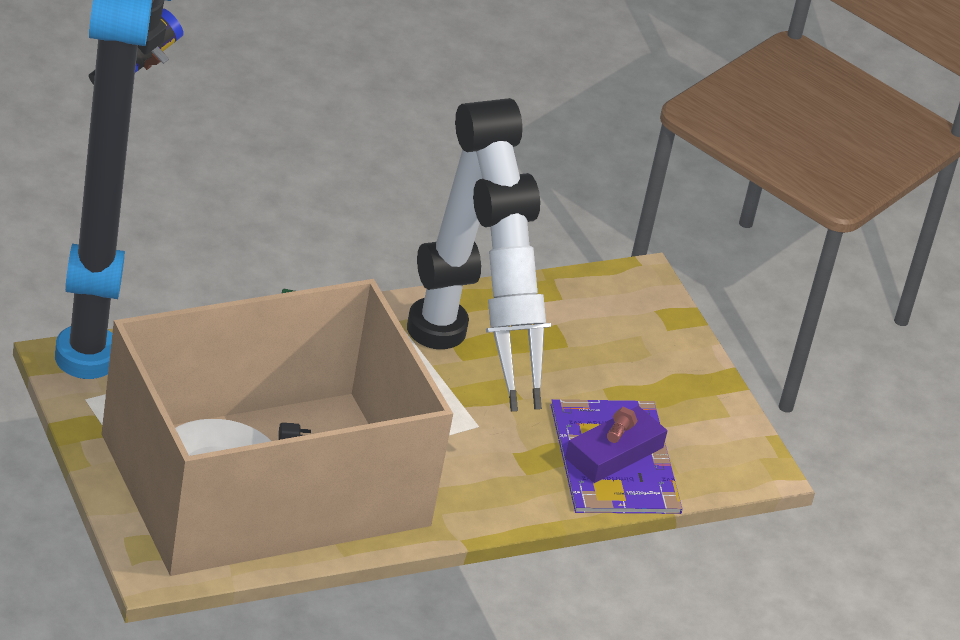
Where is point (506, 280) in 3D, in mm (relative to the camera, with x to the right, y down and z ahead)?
(38, -57, 4981)

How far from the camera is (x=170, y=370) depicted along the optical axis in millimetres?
4967

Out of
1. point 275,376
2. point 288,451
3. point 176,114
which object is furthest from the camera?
point 176,114

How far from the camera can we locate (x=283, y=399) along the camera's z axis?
5103 millimetres

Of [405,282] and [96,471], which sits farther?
[405,282]

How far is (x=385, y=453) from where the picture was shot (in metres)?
4.825

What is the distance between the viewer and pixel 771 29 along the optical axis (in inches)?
287.32

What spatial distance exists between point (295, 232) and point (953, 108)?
4.947 ft

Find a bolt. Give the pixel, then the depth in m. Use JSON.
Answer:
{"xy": [621, 424], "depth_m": 5.090}

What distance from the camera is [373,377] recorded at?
506.2cm

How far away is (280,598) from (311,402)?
75.7cm

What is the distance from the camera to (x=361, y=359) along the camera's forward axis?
5095 millimetres

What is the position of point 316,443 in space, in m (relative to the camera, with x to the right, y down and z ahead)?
(-0.226, 0.171, 4.753)

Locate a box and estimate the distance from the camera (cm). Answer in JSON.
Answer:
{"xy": [619, 454], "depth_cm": 507.6}

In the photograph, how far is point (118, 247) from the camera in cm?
642.8

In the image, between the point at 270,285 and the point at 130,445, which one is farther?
the point at 270,285

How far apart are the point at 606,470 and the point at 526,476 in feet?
0.388

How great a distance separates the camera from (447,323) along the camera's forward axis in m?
5.258

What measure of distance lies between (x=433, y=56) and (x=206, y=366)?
2157 mm
